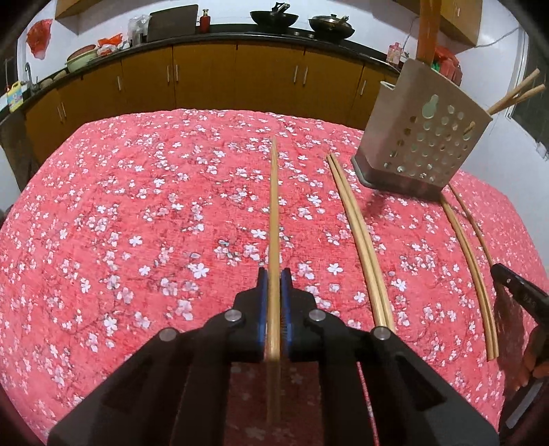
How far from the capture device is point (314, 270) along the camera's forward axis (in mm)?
138

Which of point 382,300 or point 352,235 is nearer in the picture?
point 382,300

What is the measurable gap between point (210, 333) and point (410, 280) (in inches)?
5.97

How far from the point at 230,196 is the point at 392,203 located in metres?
0.16

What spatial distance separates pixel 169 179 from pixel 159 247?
0.07 metres

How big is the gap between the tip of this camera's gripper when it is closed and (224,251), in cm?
3.7

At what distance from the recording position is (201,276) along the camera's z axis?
0.12m

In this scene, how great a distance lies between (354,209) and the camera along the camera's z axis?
0.17 meters

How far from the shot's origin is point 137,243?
0.426ft

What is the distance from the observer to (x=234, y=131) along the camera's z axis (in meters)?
0.24

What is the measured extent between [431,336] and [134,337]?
7.96 inches

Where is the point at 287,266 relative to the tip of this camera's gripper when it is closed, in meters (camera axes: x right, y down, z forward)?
(0.009, -0.007, 0.007)

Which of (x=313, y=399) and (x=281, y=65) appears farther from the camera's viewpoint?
(x=281, y=65)

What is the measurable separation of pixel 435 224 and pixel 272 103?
3.988ft

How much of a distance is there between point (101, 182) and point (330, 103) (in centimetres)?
132.9

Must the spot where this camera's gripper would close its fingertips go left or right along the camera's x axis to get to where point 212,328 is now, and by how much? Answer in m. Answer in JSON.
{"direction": "left", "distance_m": 0.022}

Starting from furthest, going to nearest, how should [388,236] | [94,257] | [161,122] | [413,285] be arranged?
[161,122]
[388,236]
[413,285]
[94,257]

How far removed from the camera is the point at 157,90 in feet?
3.17

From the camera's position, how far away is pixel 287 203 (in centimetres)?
17.4

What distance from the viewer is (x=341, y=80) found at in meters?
1.01

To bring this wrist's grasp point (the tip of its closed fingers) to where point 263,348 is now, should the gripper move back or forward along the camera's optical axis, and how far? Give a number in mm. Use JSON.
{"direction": "back", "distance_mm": 65}

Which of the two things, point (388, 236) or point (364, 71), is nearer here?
point (388, 236)

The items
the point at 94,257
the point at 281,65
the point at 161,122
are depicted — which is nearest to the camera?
the point at 94,257

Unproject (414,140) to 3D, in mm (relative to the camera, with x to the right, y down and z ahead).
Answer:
(135, -80, 158)

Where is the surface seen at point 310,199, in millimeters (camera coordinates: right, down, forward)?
(32, -21, 182)

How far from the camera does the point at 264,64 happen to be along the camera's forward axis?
3.074ft

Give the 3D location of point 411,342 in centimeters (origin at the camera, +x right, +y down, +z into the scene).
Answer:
(9.6, 8.3, 10.7)
